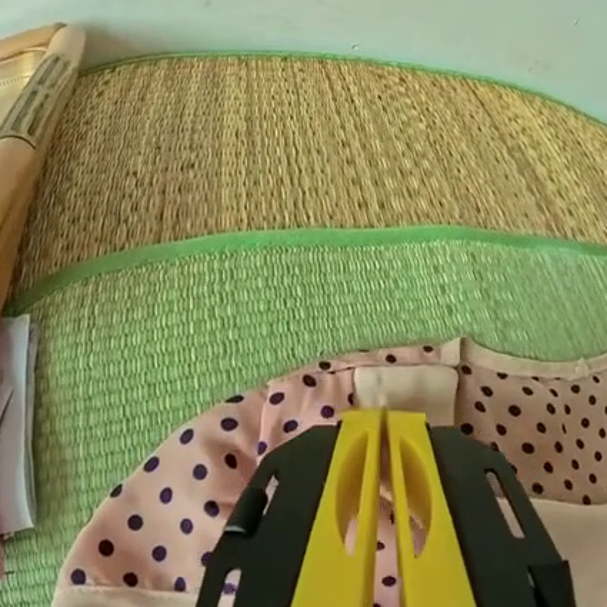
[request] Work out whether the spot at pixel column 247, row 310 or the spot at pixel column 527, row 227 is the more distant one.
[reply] The spot at pixel column 527, row 227
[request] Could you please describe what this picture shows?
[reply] A yellow and black gripper is positioned over a pink fabric item with dark polka dots, which lies on a woven mat in green and tan with green edging.
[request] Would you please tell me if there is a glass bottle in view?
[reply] No, there isn't.
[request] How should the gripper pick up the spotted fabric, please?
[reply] Pinch a fold gently and lift slowly.
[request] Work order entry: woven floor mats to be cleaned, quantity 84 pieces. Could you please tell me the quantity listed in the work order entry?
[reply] 84 pieces
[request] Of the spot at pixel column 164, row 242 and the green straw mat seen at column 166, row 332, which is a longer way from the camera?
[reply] The spot at pixel column 164, row 242
